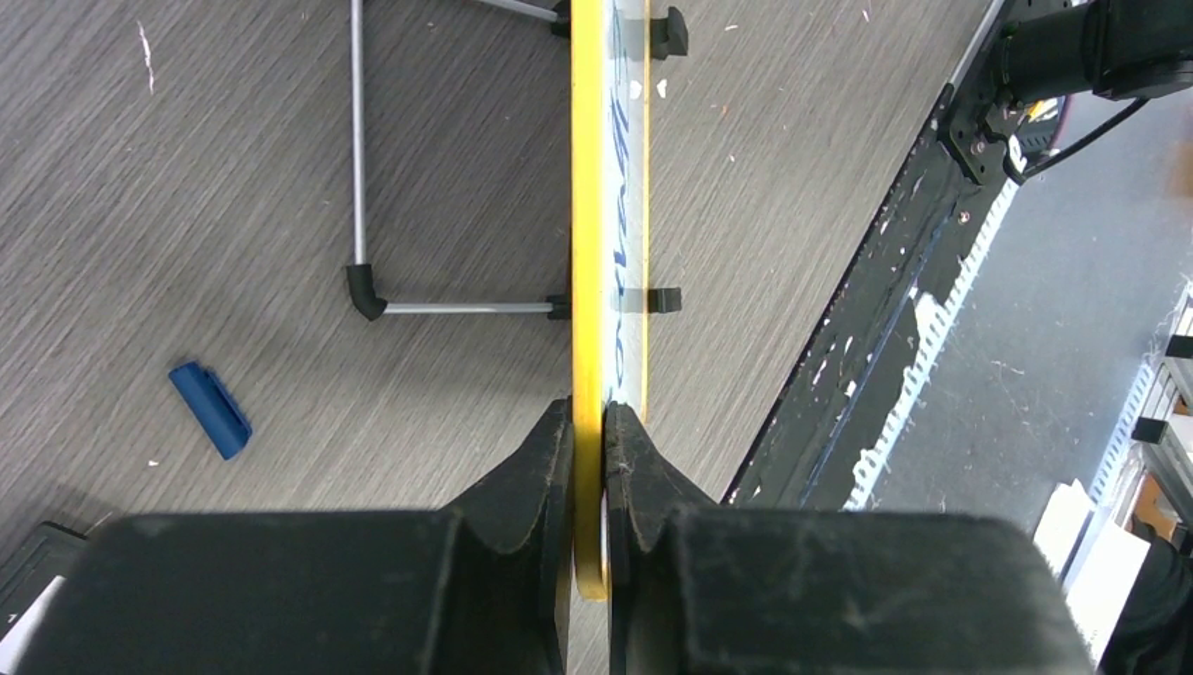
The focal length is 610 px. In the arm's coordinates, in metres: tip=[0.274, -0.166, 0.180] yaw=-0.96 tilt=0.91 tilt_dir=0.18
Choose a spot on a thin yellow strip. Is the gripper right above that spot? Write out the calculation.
Thin yellow strip: pixel (590, 324)
Spot straight below the gripper: (430, 355)
Offset right in the picture ~ -0.011 m (as if seen from straight overhead; perspective puts the point's pixel right of the landing spot)
Offset up in the picture ~ 0.024 m
Picture right, in the arm's axes = (cos(yaw), sin(yaw)) = (cos(-0.96), sin(-0.96)) = (0.574, -0.819)
Picture up, in the arm's axes = (-sin(yaw), cos(yaw)) = (0.819, 0.574)
Move = offset right * picture right + offset up * picture up = -0.011 * (0.574, -0.819) + 0.024 * (0.819, 0.574) = (0.013, 0.023) m
New position = tip + move = (0.274, -0.166) + (0.013, 0.023) = (0.287, -0.143) m
Length of the move = sqrt(0.013**2 + 0.023**2) = 0.026 m
Lined up (within 0.02 m)? 0.026 >= 0.02, so no
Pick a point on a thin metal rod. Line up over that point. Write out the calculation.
Thin metal rod: pixel (358, 260)
Spot straight below the gripper: (430, 355)
Offset right in the picture ~ -0.033 m
Offset up in the picture ~ 0.045 m
Picture right, in the arm's axes = (cos(yaw), sin(yaw)) = (cos(-0.96), sin(-0.96)) = (0.574, -0.819)
Picture up, in the arm's axes = (-sin(yaw), cos(yaw)) = (0.819, 0.574)
Move = offset right * picture right + offset up * picture up = -0.033 * (0.574, -0.819) + 0.045 * (0.819, 0.574) = (0.018, 0.053) m
New position = tip + move = (0.274, -0.166) + (0.018, 0.053) = (0.292, -0.113) m
Length of the move = sqrt(0.018**2 + 0.053**2) = 0.056 m
Lined up to begin with (within 0.02 m)? 0.056 >= 0.02, so no
